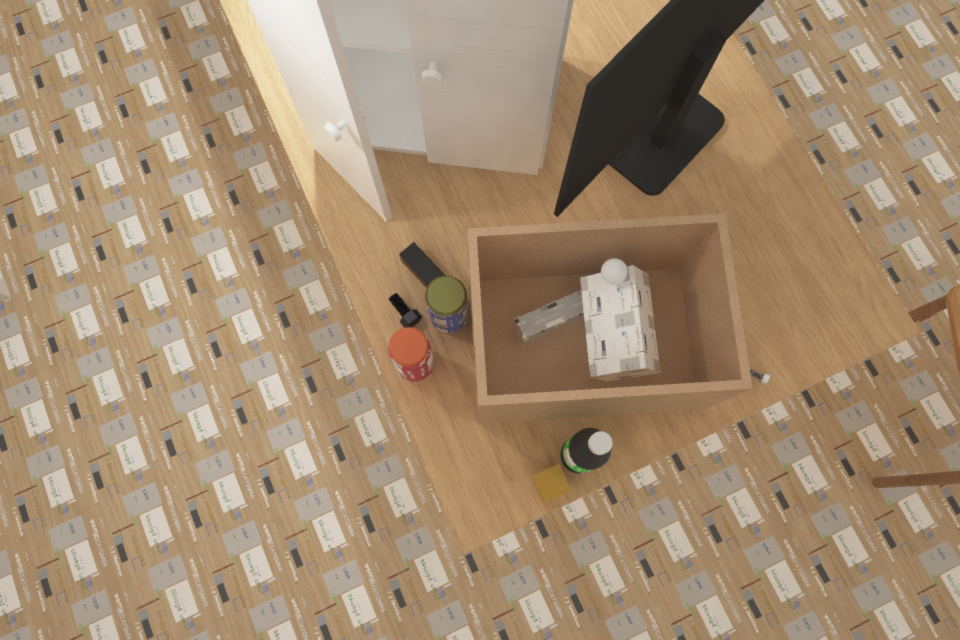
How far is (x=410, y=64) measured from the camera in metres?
1.389

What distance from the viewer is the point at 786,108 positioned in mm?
2230

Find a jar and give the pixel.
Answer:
(411, 354)

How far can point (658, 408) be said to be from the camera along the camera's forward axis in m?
1.189

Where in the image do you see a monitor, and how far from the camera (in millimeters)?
[643, 89], 1024 millimeters

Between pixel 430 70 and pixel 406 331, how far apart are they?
0.380 m

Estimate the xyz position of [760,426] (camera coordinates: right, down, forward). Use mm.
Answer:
(751, 285, 1995)

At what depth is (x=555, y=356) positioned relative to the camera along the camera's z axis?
126.3cm

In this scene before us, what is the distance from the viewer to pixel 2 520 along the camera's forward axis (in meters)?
1.930

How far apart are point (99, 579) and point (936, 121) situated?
2.662 m

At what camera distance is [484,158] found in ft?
4.291

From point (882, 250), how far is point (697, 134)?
1077mm

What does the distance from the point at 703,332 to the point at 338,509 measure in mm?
1145

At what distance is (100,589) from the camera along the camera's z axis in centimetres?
188.9

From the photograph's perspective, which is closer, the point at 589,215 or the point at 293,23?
the point at 293,23

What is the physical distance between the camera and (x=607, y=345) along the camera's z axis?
1150 mm

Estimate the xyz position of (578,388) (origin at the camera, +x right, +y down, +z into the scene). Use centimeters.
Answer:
(16.5, 11.5, 124.9)

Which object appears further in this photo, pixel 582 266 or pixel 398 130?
pixel 398 130

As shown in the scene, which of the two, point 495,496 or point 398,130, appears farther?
point 398,130
